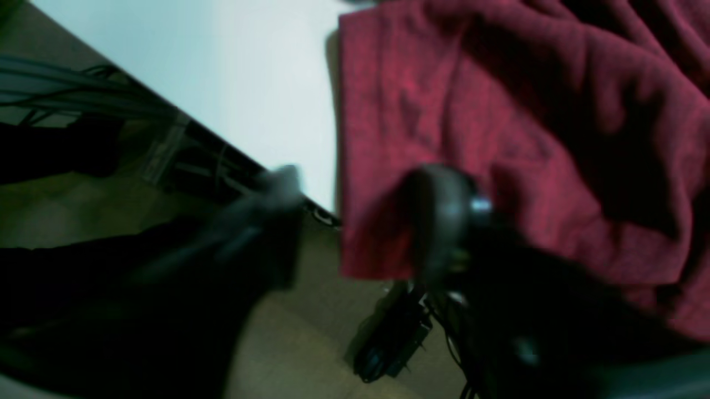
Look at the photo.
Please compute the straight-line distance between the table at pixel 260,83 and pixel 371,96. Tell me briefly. 1.6 in
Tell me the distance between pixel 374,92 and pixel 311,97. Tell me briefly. 0.9 in or so.
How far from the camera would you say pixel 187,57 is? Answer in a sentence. It's 4.2 in away.
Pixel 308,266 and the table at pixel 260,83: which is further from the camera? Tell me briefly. Probably pixel 308,266.
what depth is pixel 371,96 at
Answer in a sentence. It's about 4.3 in away.
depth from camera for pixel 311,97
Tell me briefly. 4.3 in.
